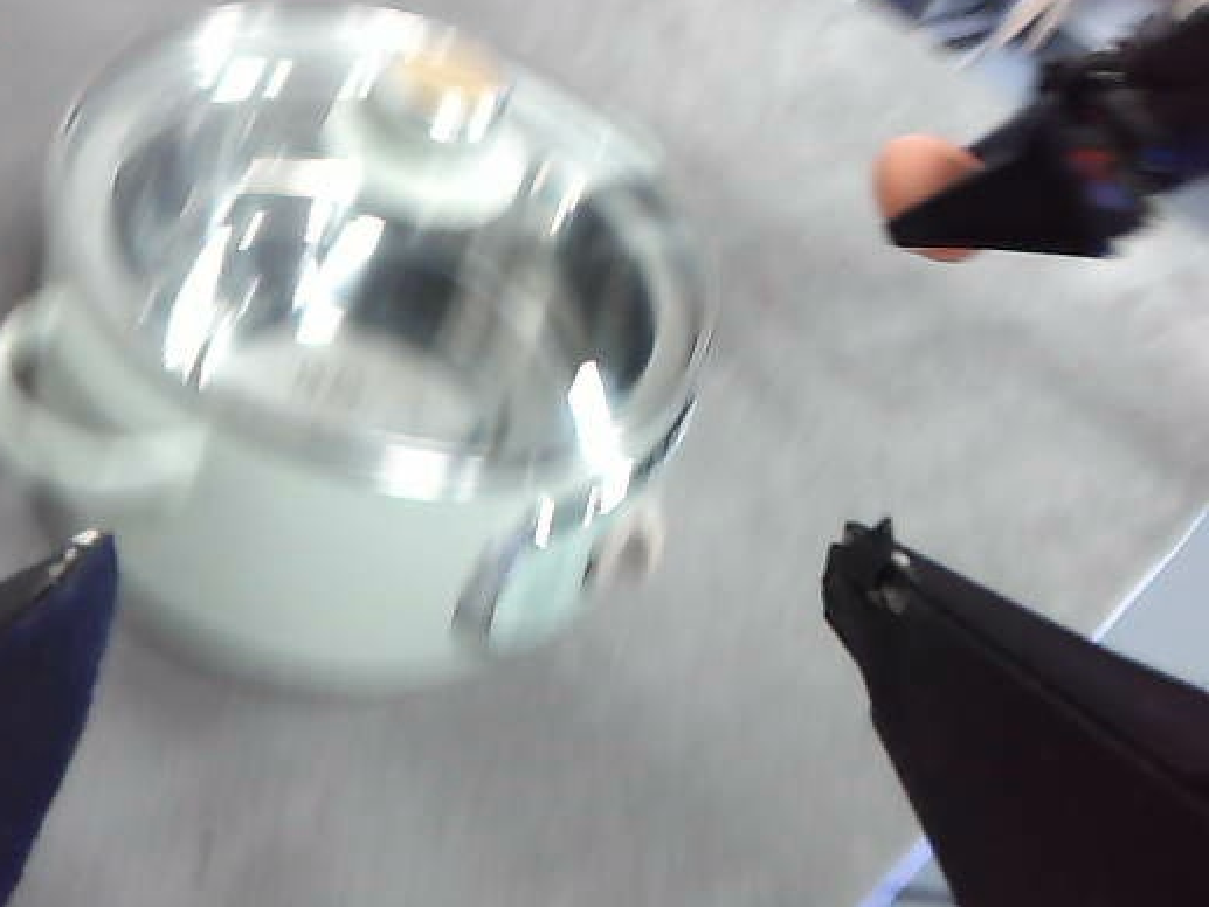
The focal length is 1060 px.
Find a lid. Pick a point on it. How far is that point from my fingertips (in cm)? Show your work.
Where the fingertips would meet: pixel (477, 563), depth: about 13.3 cm
Lid: pixel (515, 307), depth: about 49.3 cm
Ahead = object depth - fingertip depth = 49.3 - 13.3 = 36.0 cm
Right of the fingertips: about 1.8 cm
Down from the fingertips: about -4.7 cm
Straight-line distance = sqrt(ahead^2 + right^2 + down^2) = sqrt(36.0^2 + 1.8^2 + (-4.7)^2) = 36.4 cm
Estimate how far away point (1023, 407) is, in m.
0.646
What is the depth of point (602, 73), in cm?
79.5
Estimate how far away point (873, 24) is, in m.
1.007
